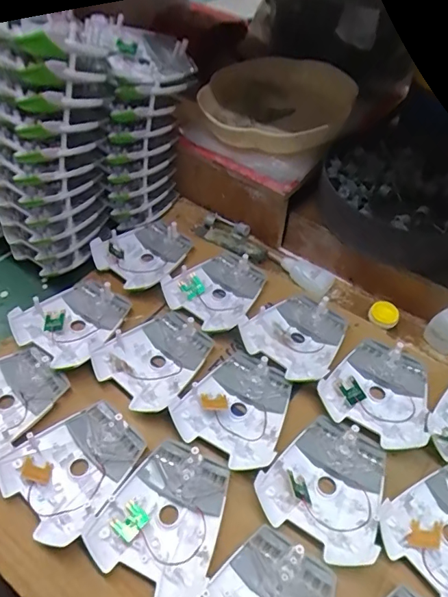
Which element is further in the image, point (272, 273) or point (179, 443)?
point (272, 273)

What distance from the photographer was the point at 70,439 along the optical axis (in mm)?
402

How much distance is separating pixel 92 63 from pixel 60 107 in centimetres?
8.3

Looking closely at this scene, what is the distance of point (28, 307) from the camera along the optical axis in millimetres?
466

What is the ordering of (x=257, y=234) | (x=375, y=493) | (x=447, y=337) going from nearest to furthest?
1. (x=375, y=493)
2. (x=447, y=337)
3. (x=257, y=234)

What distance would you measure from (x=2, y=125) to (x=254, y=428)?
15.43 inches

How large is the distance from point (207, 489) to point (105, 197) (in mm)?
358

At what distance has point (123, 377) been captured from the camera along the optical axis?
1.420 ft

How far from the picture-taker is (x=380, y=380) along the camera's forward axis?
44.5cm

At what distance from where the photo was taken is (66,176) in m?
0.462

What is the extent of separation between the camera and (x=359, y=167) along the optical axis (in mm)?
554

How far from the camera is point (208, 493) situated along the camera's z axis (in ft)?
1.227

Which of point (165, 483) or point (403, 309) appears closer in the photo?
point (165, 483)

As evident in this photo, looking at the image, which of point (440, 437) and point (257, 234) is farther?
point (257, 234)

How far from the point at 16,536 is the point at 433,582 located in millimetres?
328

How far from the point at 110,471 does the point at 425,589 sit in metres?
0.267

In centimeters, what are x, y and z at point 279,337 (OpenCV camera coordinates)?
(6.0, 4.2, 47.7)

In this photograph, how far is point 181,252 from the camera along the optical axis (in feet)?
1.800

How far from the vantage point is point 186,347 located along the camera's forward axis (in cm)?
46.5

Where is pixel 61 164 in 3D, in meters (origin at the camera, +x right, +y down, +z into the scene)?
(-0.166, -0.137, 0.451)

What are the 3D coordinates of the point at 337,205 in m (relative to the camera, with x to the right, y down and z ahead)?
(0.132, -0.109, 0.515)

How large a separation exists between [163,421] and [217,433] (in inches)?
2.11

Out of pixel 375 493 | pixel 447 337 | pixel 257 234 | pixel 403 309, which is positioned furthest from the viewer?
pixel 257 234
